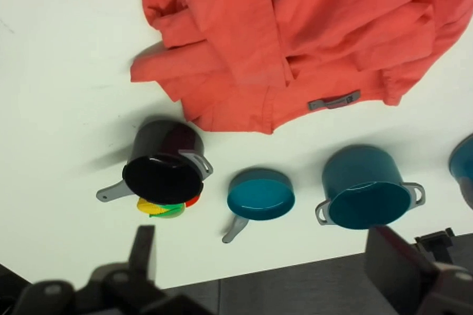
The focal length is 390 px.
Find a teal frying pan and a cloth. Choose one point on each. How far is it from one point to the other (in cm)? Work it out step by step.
Teal frying pan: at (260, 198), depth ≈ 71.4 cm
Cloth: at (233, 58), depth ≈ 46.8 cm
Offset across the image ≈ 19.4 cm
Depth offset = 71.4 − 46.8 = 24.6 cm
Total distance = √(offset across the image² + depth offset²) = √(19.4² + 24.6²) = 31.3 cm
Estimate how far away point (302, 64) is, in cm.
50.2
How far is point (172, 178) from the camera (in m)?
0.59
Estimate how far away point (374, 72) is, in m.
0.50
